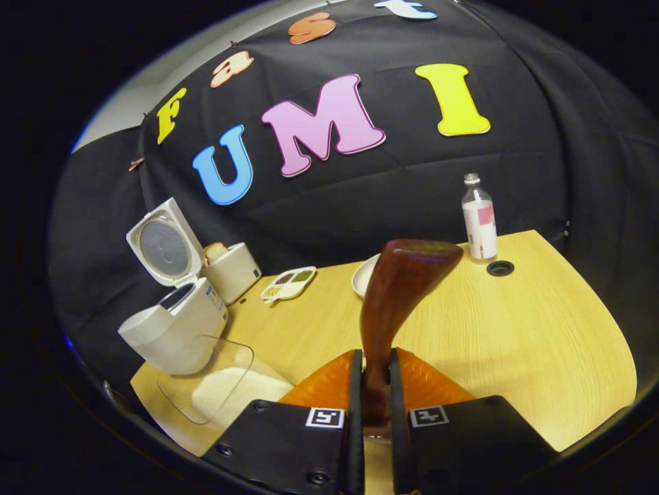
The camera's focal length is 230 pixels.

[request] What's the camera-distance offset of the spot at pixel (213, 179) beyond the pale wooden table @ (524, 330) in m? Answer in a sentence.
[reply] The additional distance from the camera to the spot at pixel (213, 179), beyond the pale wooden table @ (524, 330), is 0.610 metres.
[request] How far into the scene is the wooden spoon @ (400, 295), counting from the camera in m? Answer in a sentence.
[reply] Judging by eye, the wooden spoon @ (400, 295) is 0.082 metres from the camera.
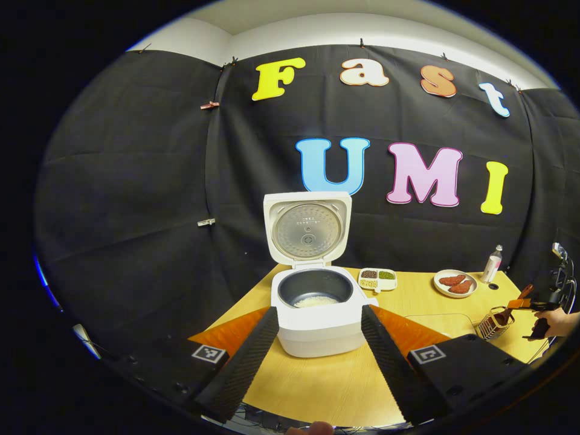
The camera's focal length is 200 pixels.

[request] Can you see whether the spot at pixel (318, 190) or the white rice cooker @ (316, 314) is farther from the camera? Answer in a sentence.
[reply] Of the pair the spot at pixel (318, 190) and the white rice cooker @ (316, 314), the one farther out is the spot at pixel (318, 190).
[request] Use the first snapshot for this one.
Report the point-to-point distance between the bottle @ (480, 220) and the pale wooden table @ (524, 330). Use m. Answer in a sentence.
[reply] From the bottle @ (480, 220) to the pale wooden table @ (524, 330) it is 0.229 metres.
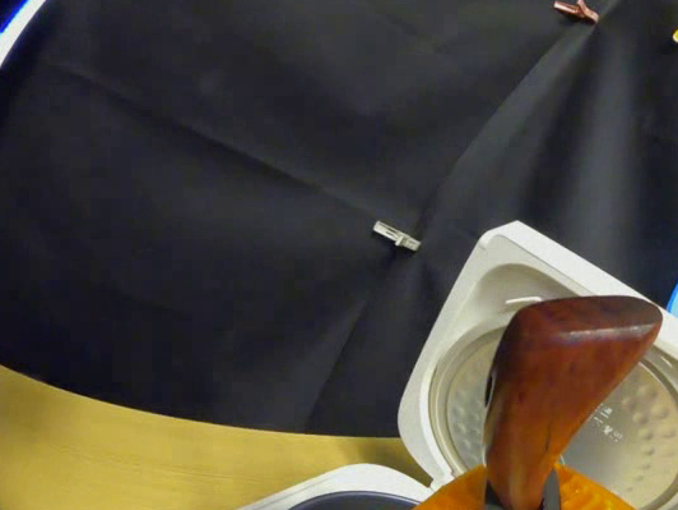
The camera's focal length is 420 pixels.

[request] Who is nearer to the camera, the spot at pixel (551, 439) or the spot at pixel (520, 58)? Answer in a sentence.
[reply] Looking at the spot at pixel (551, 439) and the spot at pixel (520, 58), what sits nearer the lens is the spot at pixel (551, 439).
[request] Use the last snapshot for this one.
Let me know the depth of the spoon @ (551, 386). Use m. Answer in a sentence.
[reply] The depth of the spoon @ (551, 386) is 0.075 metres.
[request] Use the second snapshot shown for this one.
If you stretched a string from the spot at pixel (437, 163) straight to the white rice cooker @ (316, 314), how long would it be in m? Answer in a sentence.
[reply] The spot at pixel (437, 163) and the white rice cooker @ (316, 314) are 0.800 metres apart.
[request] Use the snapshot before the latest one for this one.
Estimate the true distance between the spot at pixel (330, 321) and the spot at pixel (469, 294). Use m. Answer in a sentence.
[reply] Measured point to point, the spot at pixel (330, 321) and the spot at pixel (469, 294) are 0.601 metres apart.
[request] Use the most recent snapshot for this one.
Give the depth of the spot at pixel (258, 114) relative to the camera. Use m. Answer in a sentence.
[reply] Seen from the camera, the spot at pixel (258, 114) lies at a depth of 0.812 metres.
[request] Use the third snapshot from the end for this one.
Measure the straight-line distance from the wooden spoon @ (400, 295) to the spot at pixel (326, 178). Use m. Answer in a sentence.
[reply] distance from the wooden spoon @ (400, 295) to the spot at pixel (326, 178) is roughly 0.622 metres
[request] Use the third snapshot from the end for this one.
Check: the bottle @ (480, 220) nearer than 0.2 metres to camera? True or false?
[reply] false
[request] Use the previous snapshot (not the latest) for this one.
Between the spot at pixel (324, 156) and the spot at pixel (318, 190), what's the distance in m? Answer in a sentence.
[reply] The spot at pixel (324, 156) and the spot at pixel (318, 190) are 0.179 metres apart.
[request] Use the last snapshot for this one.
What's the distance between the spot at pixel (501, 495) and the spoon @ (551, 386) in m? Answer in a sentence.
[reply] Measured in 3D, the distance from the spot at pixel (501, 495) to the spoon @ (551, 386) is 0.049 metres.
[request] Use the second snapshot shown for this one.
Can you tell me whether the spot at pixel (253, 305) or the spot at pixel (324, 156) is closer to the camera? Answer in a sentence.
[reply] Of the spot at pixel (253, 305) and the spot at pixel (324, 156), the one in front from the camera's view is the spot at pixel (253, 305).
